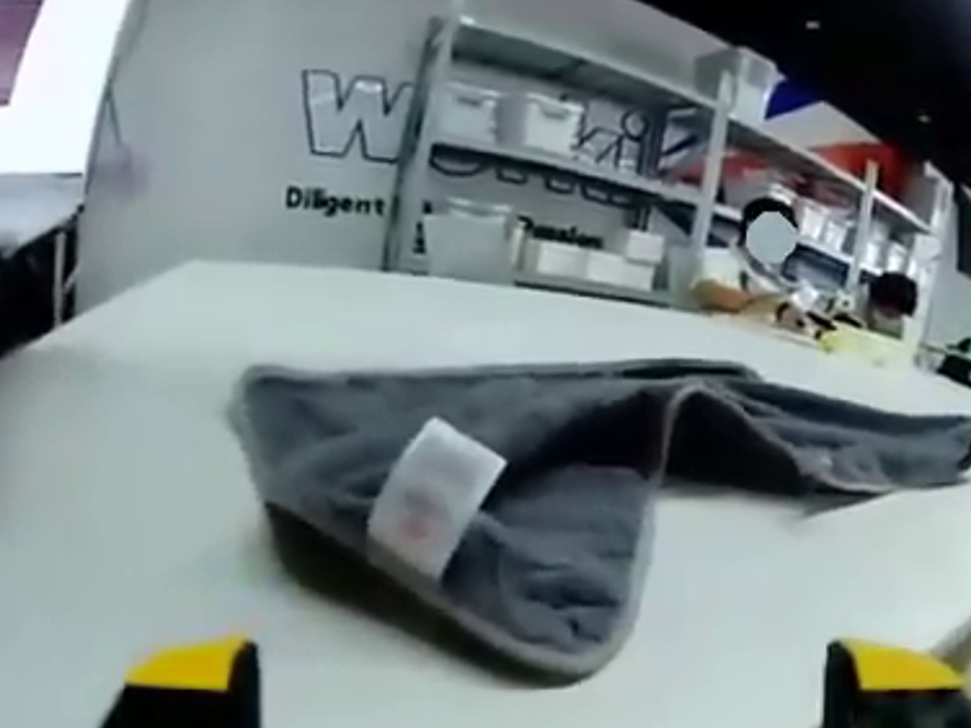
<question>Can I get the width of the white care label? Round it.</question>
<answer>3 cm</answer>
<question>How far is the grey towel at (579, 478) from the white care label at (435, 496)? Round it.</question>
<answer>15 cm</answer>
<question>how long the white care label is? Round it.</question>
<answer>5 cm</answer>
